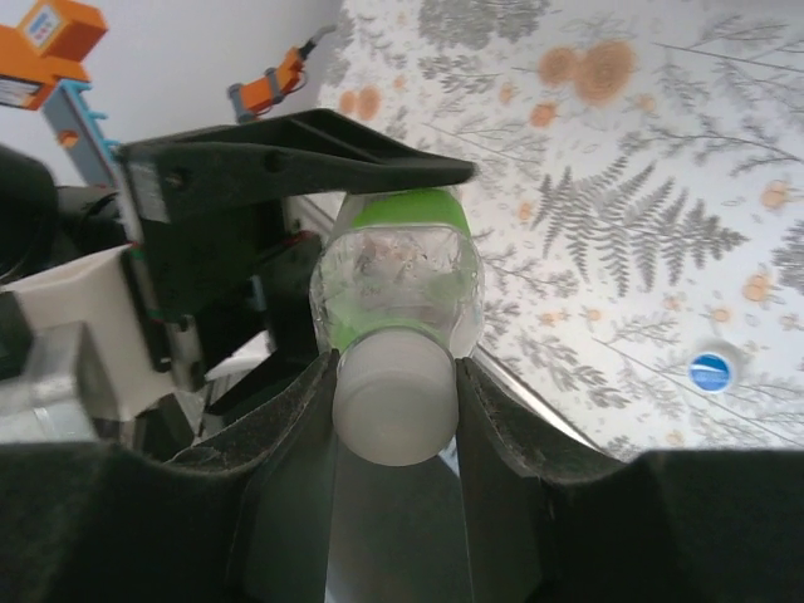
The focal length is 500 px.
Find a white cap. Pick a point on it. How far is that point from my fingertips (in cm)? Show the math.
Where the fingertips would meet: at (398, 363), depth ~ 14.9 cm
White cap: at (395, 407), depth ~ 12.4 cm
Forward = object depth - fingertip depth = 12.4 - 14.9 = -2.5 cm
Right of the fingertips ~ -0.1 cm
Down from the fingertips ~ 0.8 cm
Distance = sqrt(forward**2 + right**2 + down**2) = sqrt((-2.5)**2 + (-0.1)**2 + 0.8**2) = 2.6 cm
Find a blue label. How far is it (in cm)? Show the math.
Location: (710, 371)
Edges: (697, 385), (724, 359)
Span in pixels = sqrt((724 - 697)**2 + (385 - 359)**2) = 37 px
Real span ~ 2.5 cm
Depth = focal length * real span / span in pixels = 500 * 2.5 / 37 = 33.8 cm
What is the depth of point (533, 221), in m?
0.429
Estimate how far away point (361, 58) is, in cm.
58.1
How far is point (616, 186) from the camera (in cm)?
37.6
